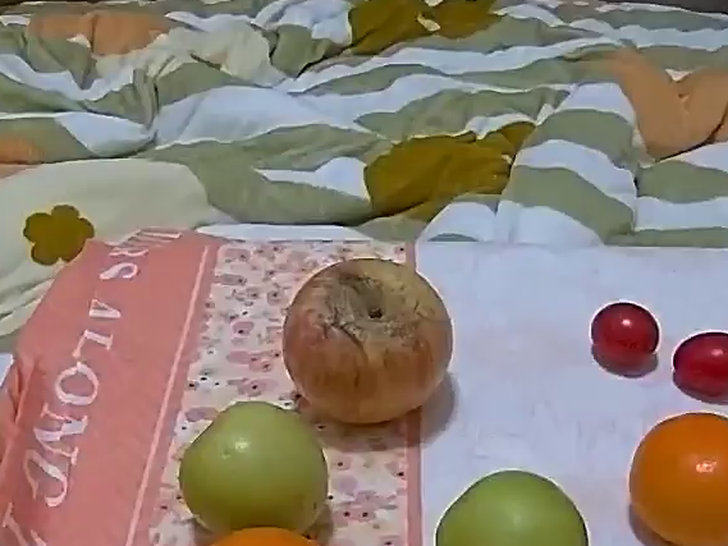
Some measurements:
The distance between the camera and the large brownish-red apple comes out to 383 mm.
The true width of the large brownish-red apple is 70 mm.
